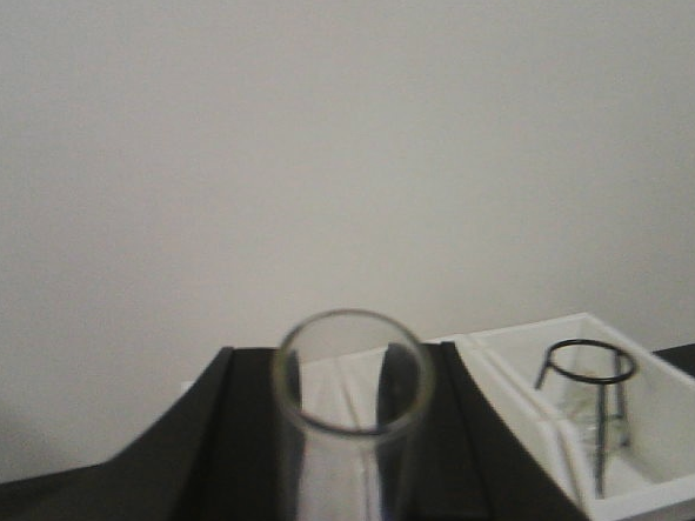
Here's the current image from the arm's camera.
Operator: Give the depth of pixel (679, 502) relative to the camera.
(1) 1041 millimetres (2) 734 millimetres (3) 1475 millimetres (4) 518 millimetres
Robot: 4
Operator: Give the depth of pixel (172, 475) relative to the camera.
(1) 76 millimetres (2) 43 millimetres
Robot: 1
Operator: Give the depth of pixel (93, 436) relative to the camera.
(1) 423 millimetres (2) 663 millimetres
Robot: 2
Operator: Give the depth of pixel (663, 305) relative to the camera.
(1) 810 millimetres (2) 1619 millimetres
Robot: 1
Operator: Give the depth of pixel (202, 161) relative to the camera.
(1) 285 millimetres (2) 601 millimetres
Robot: 2
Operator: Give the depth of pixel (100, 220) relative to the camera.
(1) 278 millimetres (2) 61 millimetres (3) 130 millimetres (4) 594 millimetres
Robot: 4
